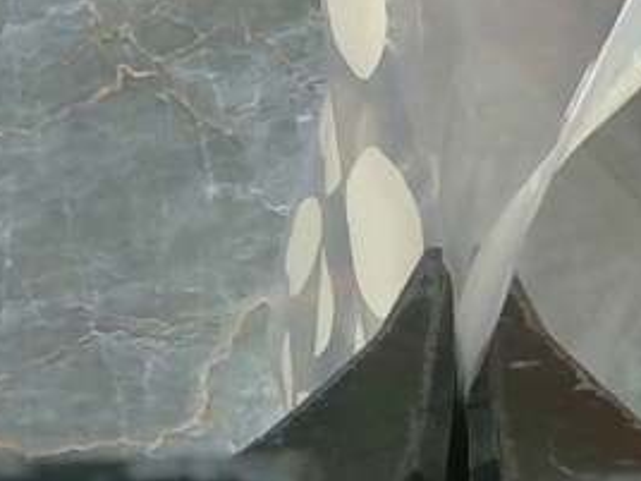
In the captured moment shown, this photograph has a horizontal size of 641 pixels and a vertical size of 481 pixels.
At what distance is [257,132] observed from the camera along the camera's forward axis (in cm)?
36.1

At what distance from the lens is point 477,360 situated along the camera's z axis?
10.2cm

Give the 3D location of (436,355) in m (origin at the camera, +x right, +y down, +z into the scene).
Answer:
(0.012, 0.011, 0.103)

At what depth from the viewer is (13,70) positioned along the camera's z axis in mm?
378

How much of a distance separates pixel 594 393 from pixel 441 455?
19 millimetres

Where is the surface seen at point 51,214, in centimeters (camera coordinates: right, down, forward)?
(-9.0, -1.0, 37.1)

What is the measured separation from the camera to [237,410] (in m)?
0.354

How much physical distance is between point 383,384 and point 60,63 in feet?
0.999

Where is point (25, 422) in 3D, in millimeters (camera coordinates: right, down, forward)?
(-95, 59, 366)

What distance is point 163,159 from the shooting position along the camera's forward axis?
366 mm

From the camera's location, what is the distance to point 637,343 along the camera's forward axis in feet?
1.062

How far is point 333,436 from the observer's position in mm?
85

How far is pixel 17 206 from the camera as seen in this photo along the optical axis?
37.3 centimetres

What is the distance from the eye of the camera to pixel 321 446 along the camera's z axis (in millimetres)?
83

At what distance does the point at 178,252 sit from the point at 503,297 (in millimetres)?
251
